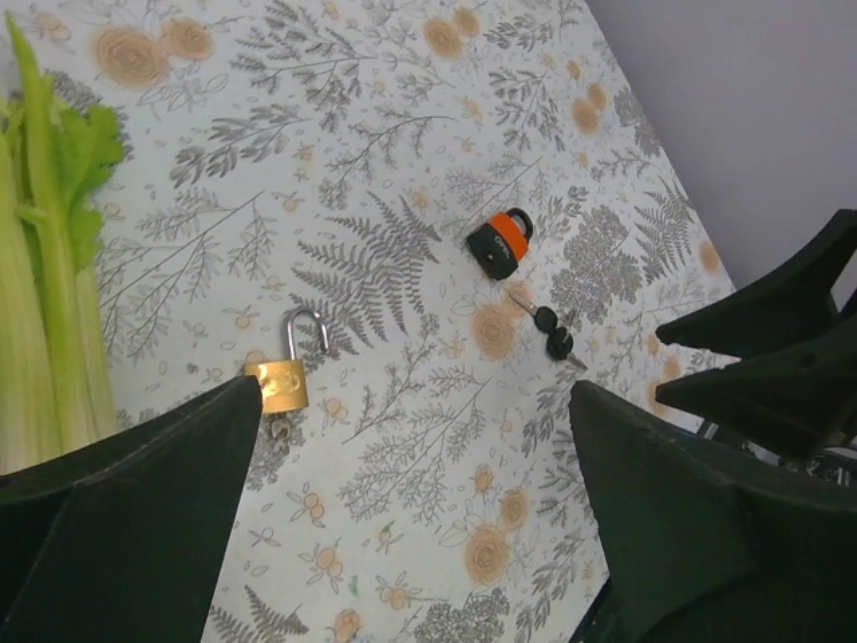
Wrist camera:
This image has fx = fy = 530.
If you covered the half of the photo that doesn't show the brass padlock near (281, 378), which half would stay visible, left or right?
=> Left
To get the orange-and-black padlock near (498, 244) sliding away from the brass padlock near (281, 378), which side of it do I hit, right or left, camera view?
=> Left
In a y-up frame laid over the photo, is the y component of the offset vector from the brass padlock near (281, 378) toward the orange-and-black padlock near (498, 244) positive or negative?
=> Positive
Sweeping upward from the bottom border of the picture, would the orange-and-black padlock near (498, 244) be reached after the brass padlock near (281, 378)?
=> Yes
